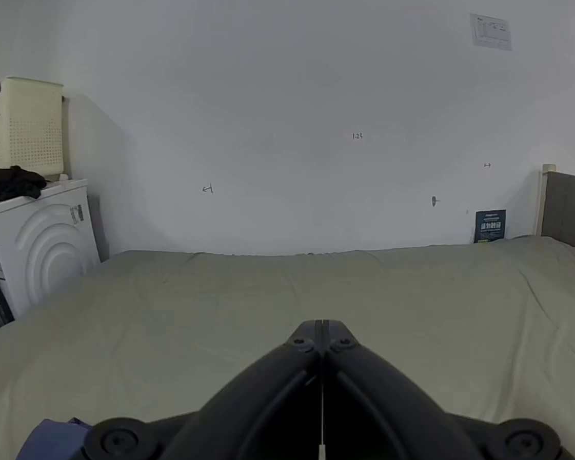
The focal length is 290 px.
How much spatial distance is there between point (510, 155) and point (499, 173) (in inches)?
4.17

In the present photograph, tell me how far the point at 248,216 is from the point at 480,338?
3.173 ft

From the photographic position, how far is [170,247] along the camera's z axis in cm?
132.1

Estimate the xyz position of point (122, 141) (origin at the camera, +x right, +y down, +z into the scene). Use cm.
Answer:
(-78.7, -39.1, 120.3)

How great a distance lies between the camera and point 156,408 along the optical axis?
1.463ft

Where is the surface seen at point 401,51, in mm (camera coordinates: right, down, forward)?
(455, -726, 971)

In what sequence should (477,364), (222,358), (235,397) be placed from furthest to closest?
(222,358)
(477,364)
(235,397)

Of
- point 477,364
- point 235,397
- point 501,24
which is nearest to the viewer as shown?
point 235,397

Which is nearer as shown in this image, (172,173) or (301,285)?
(301,285)

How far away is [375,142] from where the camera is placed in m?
1.10

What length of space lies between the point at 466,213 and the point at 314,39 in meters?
1.00

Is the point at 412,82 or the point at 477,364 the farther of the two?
the point at 412,82

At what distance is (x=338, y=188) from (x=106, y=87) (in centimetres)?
121.2

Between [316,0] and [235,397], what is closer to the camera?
[235,397]

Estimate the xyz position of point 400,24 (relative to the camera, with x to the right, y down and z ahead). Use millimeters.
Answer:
(453, -844, 936)

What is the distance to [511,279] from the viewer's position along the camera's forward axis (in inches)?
28.87

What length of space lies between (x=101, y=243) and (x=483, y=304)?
1676 millimetres

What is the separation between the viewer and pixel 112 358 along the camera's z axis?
22.09 inches

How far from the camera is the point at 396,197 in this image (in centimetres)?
115.0

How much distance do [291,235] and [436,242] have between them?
64.8 cm

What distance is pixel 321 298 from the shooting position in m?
0.81

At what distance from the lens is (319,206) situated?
1.19m

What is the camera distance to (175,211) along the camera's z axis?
4.159 ft
